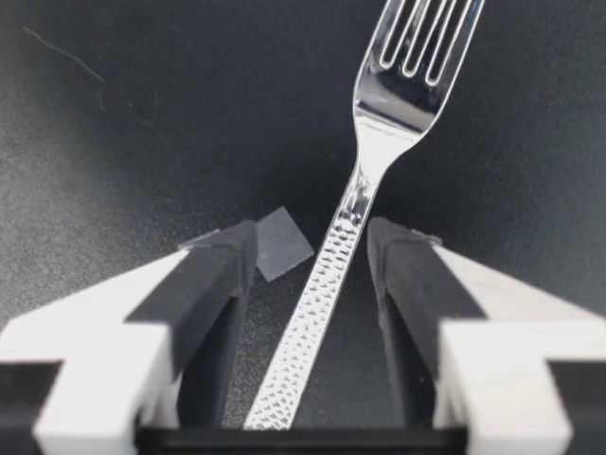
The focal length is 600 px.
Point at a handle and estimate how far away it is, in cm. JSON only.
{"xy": [282, 386], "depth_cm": 19.9}
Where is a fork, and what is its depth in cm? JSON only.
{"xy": [418, 49], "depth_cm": 16.4}
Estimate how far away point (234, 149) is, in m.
0.182
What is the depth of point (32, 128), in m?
0.189
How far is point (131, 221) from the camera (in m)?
0.193
